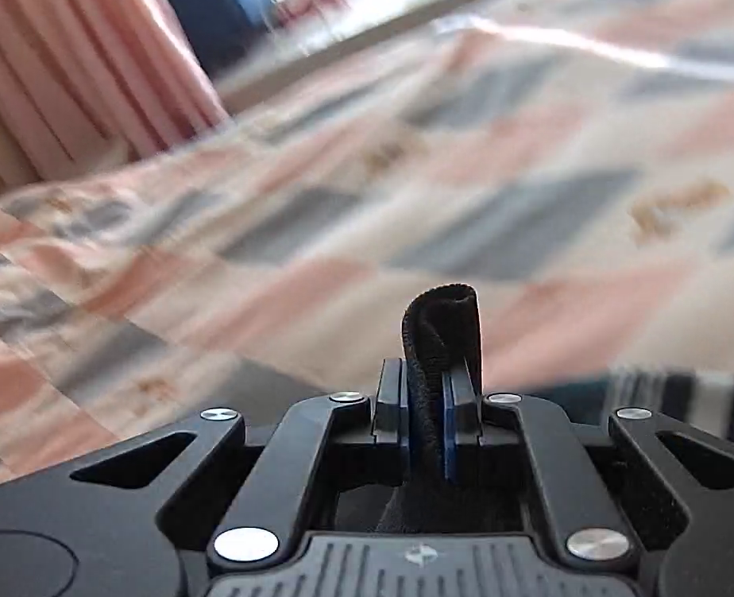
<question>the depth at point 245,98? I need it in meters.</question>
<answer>Maybe 1.630 m.</answer>
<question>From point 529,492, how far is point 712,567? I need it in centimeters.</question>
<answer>Just about 2.9 cm.</answer>
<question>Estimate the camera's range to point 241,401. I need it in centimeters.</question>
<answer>Estimated at 47.8 cm.</answer>
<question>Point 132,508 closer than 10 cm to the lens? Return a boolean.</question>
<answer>true</answer>
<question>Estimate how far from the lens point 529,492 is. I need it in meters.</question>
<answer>The depth is 0.076 m.</answer>
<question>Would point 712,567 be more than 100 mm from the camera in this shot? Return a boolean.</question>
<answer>false</answer>
